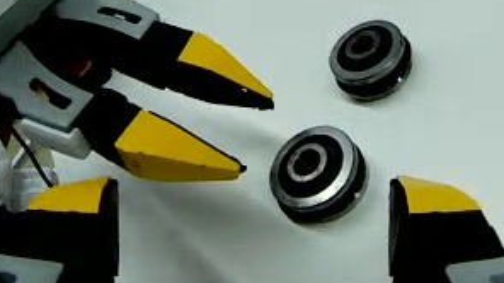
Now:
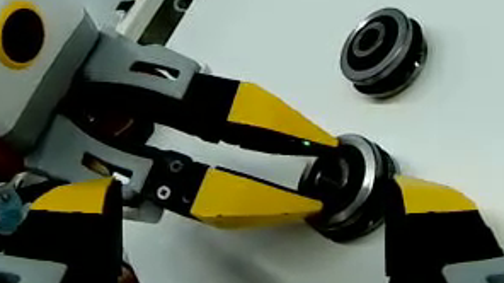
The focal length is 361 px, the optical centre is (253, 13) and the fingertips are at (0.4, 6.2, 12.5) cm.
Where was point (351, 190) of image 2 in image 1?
[325, 178]
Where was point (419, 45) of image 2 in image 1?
[407, 60]
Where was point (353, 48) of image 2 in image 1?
[345, 49]
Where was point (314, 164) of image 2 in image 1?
[292, 146]
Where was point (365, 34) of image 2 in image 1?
[359, 39]
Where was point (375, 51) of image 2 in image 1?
[366, 58]
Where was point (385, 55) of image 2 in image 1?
[376, 63]
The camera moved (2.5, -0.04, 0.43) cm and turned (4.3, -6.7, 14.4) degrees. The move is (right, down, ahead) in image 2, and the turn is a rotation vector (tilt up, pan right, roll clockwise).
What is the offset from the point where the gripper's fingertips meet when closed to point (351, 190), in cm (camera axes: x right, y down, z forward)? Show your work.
Match in image 1: (325, 178)
Lens distortion: noticeable, but triangulation still works here
With the camera's turn undone = (325, 178) rotated by (-4.3, 6.7, -14.4) degrees = (419, 188)
Shift in x = 419 - 351 = 68 px
Pixels from centre = 419 - 253 = 166 px
Depth = (focal length · move right - pixels from centre · move ahead) / shift = (361 · 2.5 - 166 · 0.43) / 68 = (902.5 - 71.38) / 68 = 831.12 / 68 = 12.2 cm
Right of the camera ≈ 3.7 cm
Down from the camera ≈ 6.7 cm
Offset = (right, down, depth) - fingertips = (3.7, 6.7, 12.2) - (0.4, 6.2, 12.5) = (3.3, 0.5, -0.3) cm
Between the fingers? maybe
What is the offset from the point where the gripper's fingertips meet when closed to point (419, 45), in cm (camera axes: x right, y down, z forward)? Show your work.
Match in image 1: (407, 60)
Lens distortion: noticeable, but triangulation still works here
With the camera's turn undone = (407, 60) rotated by (-4.3, 6.7, -14.4) degrees = (472, 43)
Shift in x = 472 - 419 = 53 px
Pixels from centre = 472 - 253 = 219 px
Depth = (focal length · move right - pixels from centre · move ahead) / shift = (361 · 2.5 - 219 · 0.43) / 53 = (902.5 - 94.17) / 53 = 808.33 / 53 = 15.3 cm
Right of the camera ≈ 7.7 cm
Down from the camera ≈ 1.4 cm
Offset = (right, down, depth) - fingertips = (7.7, 1.4, 15.3) - (0.4, 6.2, 12.5) = (7.3, -4.8, 2.8) cm
Between the fingers? no
